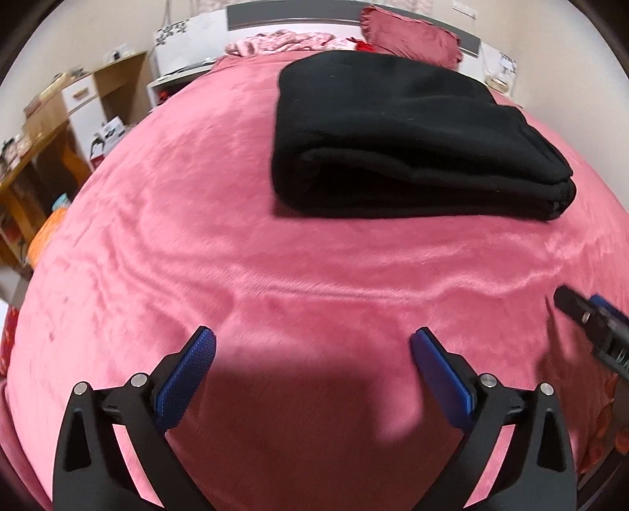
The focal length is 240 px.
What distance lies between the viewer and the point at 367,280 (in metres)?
0.112

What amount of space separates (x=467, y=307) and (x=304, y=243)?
9.0 centimetres

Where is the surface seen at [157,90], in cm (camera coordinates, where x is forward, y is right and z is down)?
(97.6, -98.6, -107.2)

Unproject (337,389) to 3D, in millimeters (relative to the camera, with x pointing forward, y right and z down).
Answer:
(86, 9, 50)

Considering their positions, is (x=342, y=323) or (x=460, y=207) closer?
(x=342, y=323)

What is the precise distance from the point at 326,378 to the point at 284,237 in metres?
0.074

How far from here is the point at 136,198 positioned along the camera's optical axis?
157mm

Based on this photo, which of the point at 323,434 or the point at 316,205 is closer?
the point at 323,434

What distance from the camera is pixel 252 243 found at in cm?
12.6

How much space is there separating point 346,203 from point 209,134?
0.595ft

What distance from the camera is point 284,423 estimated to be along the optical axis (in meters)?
0.079

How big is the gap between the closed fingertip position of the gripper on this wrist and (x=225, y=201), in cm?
9.4

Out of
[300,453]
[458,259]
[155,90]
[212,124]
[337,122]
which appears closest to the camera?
[300,453]

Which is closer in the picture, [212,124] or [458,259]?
[458,259]

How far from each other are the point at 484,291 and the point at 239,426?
135mm

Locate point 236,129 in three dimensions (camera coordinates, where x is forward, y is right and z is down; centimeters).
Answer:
(21.0, -8.0, -13.4)

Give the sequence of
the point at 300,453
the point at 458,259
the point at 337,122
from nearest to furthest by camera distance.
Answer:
the point at 300,453 → the point at 337,122 → the point at 458,259

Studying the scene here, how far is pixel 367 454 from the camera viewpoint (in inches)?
2.78

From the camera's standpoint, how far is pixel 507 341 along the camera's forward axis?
90mm

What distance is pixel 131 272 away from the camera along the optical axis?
11.6 centimetres

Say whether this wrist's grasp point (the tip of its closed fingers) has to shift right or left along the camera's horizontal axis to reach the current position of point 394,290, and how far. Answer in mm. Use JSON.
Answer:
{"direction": "right", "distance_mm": 37}

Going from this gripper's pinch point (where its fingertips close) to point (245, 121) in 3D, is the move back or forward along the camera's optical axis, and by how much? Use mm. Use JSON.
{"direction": "forward", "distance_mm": 91}

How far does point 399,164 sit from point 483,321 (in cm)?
8.9

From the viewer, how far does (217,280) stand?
0.373ft

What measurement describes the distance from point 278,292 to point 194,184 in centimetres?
11.3

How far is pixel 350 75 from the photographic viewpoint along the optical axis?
0.139m

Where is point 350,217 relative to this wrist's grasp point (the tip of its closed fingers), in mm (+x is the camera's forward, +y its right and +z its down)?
(4, 20, -60)
